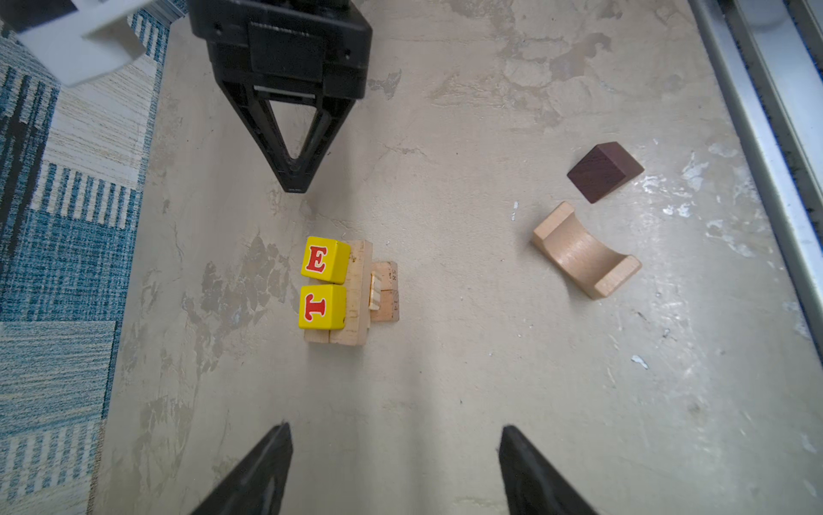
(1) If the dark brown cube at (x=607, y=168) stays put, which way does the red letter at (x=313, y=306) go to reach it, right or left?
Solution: right
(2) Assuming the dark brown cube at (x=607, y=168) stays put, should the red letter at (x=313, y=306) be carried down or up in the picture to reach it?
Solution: up
